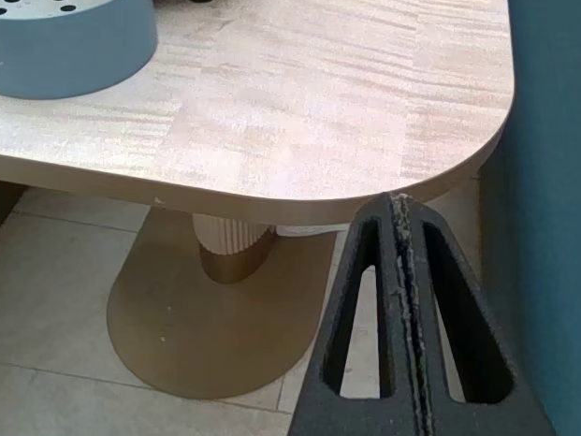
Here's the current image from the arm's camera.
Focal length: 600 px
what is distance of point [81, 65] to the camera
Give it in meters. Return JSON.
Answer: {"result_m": 0.36}
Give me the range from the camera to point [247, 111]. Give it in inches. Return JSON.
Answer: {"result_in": 15}
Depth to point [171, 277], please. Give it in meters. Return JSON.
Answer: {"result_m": 1.12}
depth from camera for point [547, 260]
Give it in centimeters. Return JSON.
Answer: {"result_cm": 70}
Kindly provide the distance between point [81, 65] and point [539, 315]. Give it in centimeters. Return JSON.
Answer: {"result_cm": 53}
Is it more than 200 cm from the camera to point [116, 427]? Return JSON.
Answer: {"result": false}
